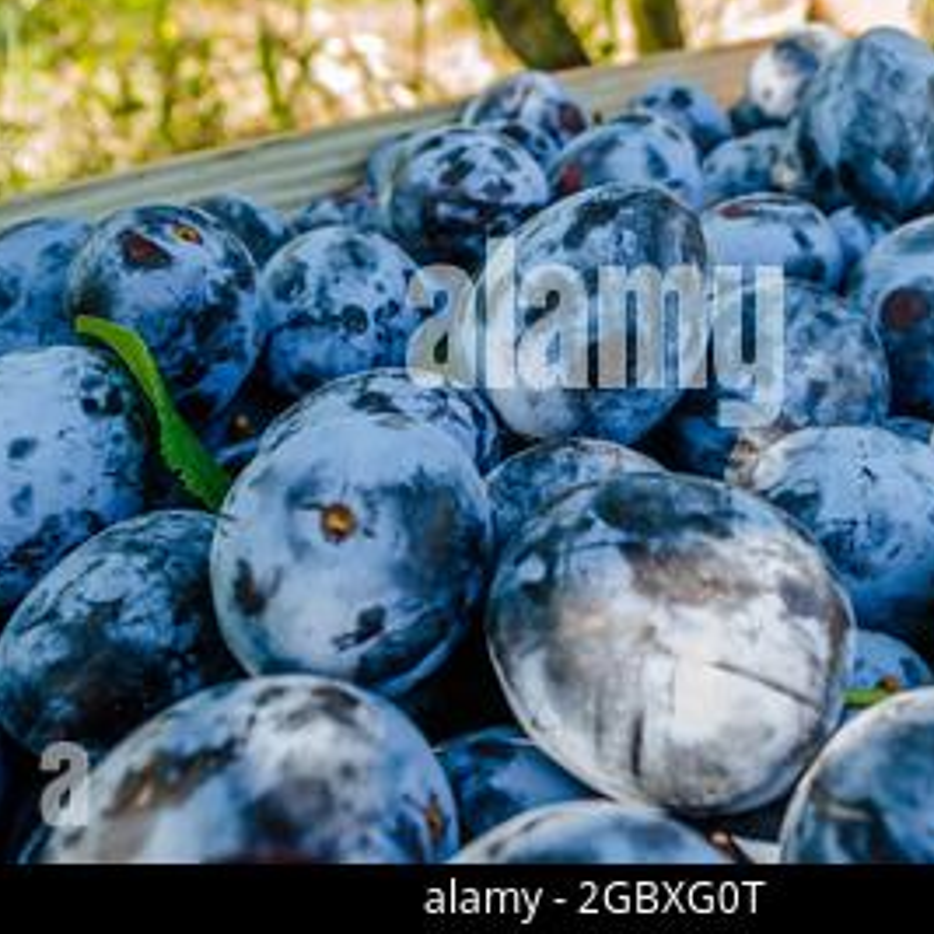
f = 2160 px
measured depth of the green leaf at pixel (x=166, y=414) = 30 centimetres.
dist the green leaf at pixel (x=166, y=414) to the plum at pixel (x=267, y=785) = 8 centimetres.
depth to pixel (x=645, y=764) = 25 centimetres.
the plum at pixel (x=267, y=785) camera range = 24 centimetres.
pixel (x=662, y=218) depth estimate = 32 centimetres.
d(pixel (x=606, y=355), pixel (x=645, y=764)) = 7 centimetres.
